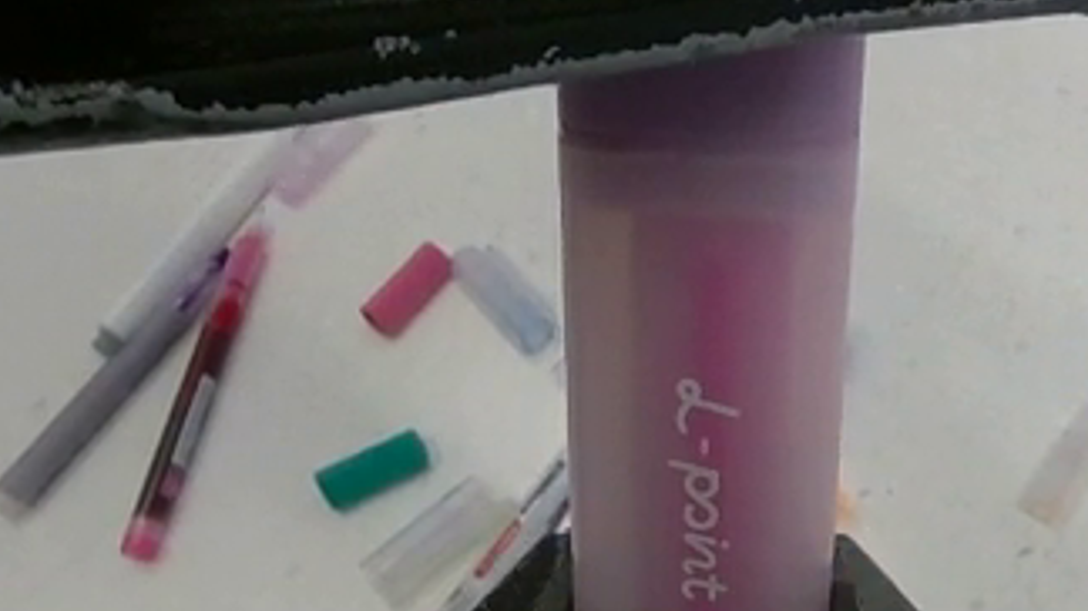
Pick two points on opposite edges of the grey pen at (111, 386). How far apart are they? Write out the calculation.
True size ≈ 10.1 cm
Endpoints: (0, 510), (223, 264)
Size in the image = √((223 - 0)² + (510 - 264)²) = 332 px
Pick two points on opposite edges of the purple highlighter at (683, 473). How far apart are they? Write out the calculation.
True size ≈ 2.3 cm
Endpoints: (572, 473), (834, 473)
Size in the image = 834 - 572 = 262 px
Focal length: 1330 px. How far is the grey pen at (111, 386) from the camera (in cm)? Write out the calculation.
Distance from the camera = focal length · true size / size in the image = 1330 · 10.1 / 332 = 40.5 cm
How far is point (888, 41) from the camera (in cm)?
42.5
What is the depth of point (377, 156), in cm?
44.3
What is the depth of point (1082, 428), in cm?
34.6
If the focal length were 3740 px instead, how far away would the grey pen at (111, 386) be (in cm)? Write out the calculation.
Distance from the camera = focal length · true size / size in the image = 3740 · 10.1 / 332 = 113.8 cm
